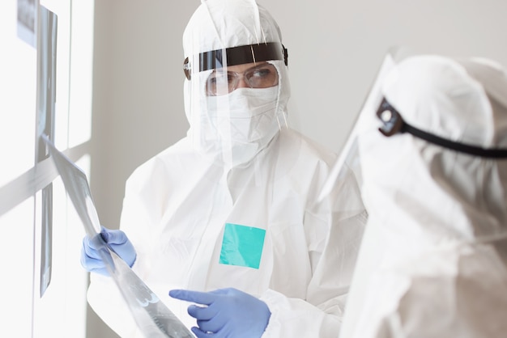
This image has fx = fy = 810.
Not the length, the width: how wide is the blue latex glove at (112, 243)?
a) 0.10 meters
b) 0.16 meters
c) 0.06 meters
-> a) 0.10 meters
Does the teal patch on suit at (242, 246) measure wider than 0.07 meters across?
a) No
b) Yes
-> b) Yes
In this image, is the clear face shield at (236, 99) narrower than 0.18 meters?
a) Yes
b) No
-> b) No
